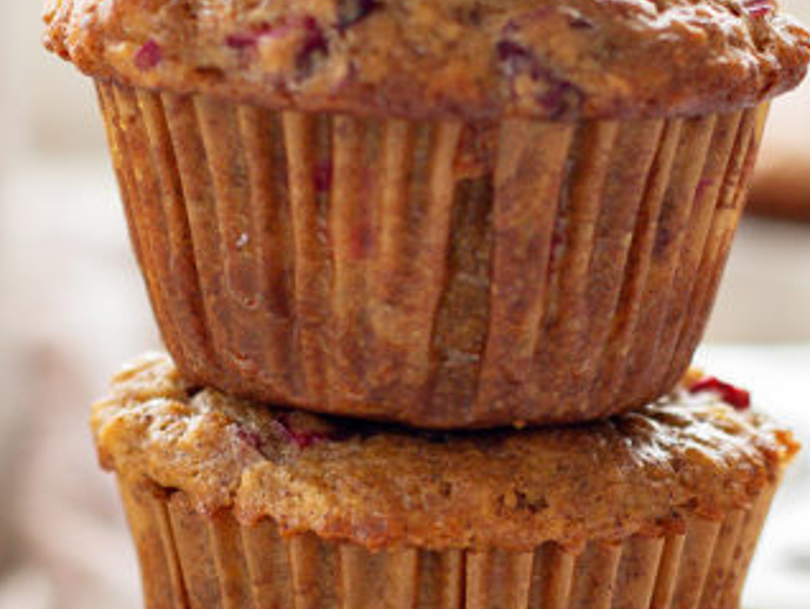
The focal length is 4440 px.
What depth would a depth sensor at the camera report for the stack of muffins? Measure in centimeters. Leave out the unit.
Answer:
45.1
